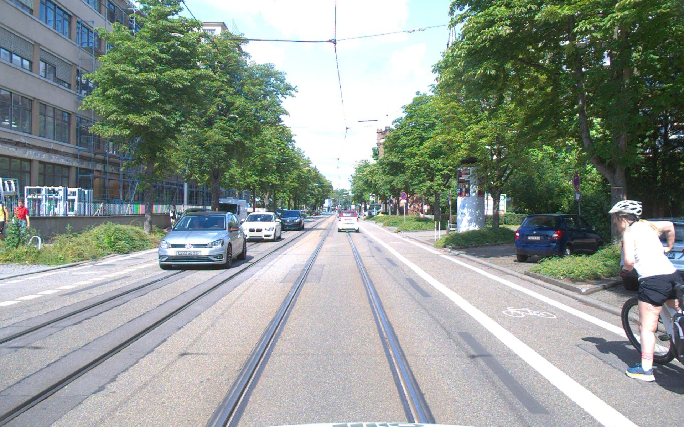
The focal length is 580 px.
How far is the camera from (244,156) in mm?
44936

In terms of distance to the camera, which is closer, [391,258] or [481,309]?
[481,309]

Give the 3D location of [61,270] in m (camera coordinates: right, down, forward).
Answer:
(-7.72, 1.56, 15.48)

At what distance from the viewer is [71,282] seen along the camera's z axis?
12326 millimetres

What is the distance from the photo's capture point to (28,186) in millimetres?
41260

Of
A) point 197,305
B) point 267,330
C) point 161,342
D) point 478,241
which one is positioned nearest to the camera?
point 161,342

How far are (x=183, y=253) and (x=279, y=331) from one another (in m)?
7.92

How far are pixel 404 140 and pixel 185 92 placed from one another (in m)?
23.4

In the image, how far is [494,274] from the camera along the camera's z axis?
1498cm

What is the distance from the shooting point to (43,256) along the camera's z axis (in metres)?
16.9

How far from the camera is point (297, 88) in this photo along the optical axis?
39726 mm

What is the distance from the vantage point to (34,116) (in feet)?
135

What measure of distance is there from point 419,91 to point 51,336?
145 ft

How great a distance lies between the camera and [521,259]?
726 inches

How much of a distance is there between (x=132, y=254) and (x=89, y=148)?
119 ft

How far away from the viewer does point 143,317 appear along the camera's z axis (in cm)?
817

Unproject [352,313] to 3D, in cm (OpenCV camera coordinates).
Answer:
(7, 146, 847)

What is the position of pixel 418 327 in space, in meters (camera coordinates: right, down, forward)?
(0.94, 1.48, 7.61)

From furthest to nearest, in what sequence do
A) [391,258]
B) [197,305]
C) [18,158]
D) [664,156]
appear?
[18,158], [664,156], [391,258], [197,305]

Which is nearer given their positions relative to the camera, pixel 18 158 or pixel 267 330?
pixel 267 330

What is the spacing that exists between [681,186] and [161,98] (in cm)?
2149

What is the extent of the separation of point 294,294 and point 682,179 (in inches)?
663
